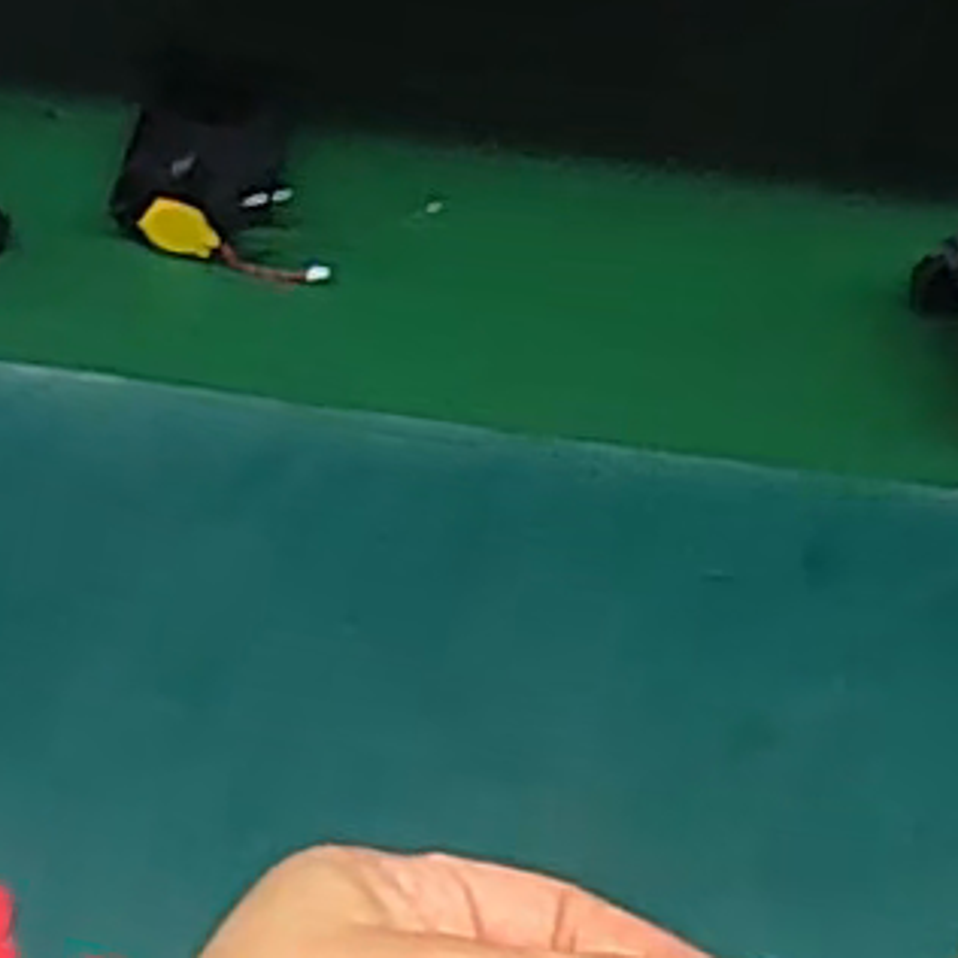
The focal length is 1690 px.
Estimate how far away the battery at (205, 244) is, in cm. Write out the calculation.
Opposite edges: (142, 209), (326, 282)
Actual size ≈ 6.2 cm
Apparent size = √((326 − 142)² + (282 − 209)²) = 198 px
Distance = focal length × actual size / apparent size = 1690 × 6.2 / 198 = 52.9 cm
